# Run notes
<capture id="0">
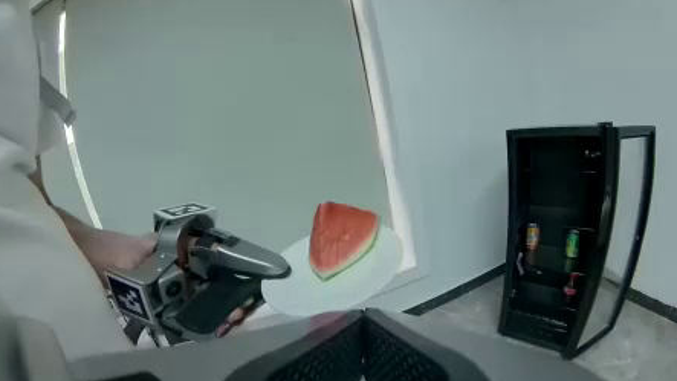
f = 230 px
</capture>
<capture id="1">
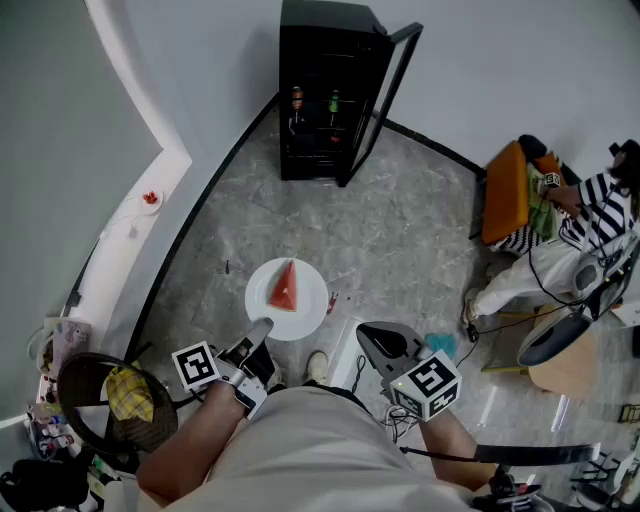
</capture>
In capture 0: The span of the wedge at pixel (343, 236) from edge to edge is 6.1 centimeters.
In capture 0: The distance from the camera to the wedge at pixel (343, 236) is 22.6 centimeters.
